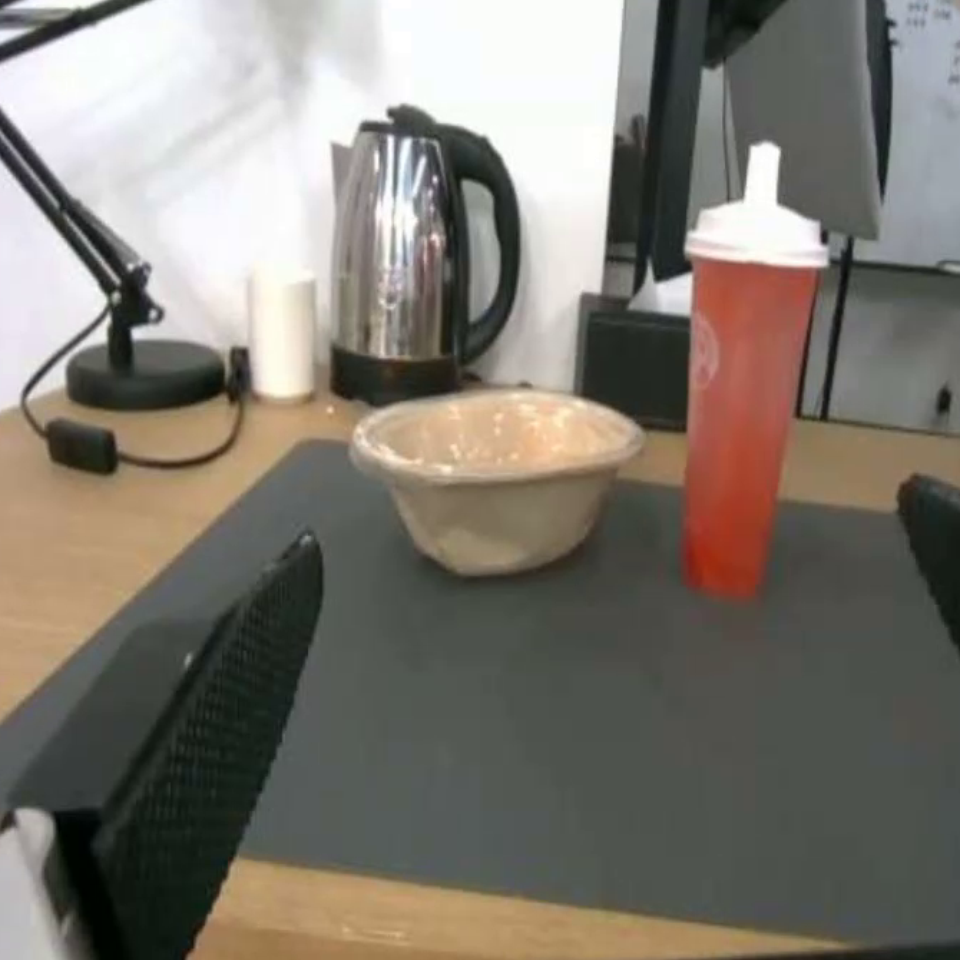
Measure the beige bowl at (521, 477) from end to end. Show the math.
Physical size: about 14.6 cm
Edge pixels: (393, 497), (625, 462)
Apparent size = sqrt((625 - 393)^2 + (497 - 462)^2) = 235 px
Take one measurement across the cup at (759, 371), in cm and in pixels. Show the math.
Physical size: about 6.7 cm
Edge pixels: (689, 370), (799, 372)
Apparent size = sqrt((799 - 689)^2 + (372 - 370)^2) = 110 px
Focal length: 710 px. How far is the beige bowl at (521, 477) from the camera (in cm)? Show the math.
Depth = focal length * physical size / apparent size = 710 * 14.6 / 235 = 44.1 cm
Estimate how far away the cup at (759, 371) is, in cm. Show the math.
Depth = focal length * physical size / apparent size = 710 * 6.7 / 110 = 43.2 cm
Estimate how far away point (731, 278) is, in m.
0.417
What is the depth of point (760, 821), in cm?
30.3
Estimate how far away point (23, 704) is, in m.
0.319
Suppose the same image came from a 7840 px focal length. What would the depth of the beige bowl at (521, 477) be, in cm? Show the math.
Depth = focal length * physical size / apparent size = 7840 * 14.6 / 235 = 487.1 cm
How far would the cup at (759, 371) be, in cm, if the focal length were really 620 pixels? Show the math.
Depth = focal length * physical size / apparent size = 620 * 6.7 / 110 = 37.8 cm
